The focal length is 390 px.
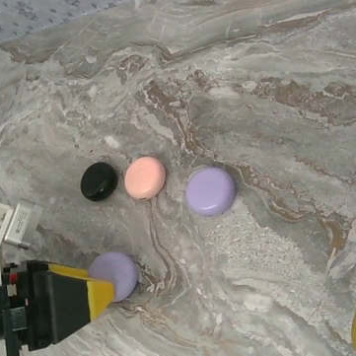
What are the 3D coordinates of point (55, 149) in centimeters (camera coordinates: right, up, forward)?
(-17.7, 4.1, 55.0)

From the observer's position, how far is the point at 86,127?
53.3 centimetres

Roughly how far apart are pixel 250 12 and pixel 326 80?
5.74 inches

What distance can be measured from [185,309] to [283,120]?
0.20 meters

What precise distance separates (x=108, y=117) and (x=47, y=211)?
15.0cm

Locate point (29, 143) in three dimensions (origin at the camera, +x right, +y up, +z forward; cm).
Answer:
(-23.1, 5.4, 59.0)

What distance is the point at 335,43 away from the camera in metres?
0.39

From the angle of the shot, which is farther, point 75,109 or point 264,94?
point 75,109

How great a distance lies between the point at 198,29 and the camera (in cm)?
49.6

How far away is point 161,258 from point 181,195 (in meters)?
0.07

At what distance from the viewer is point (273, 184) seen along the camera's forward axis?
36.1 centimetres

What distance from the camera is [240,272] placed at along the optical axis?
1.128 feet

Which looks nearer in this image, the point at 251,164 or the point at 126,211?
the point at 251,164

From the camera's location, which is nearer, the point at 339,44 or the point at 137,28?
the point at 339,44

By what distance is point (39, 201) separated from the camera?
522 millimetres

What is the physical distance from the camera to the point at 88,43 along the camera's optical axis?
2.032 feet

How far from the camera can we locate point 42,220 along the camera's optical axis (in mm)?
504
